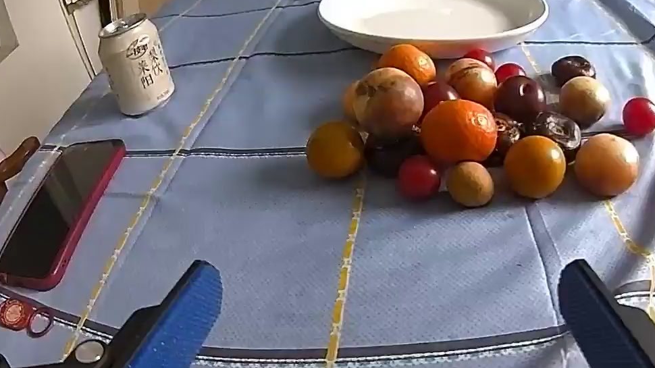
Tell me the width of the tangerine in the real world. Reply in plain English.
Close to 4.7 centimeters.
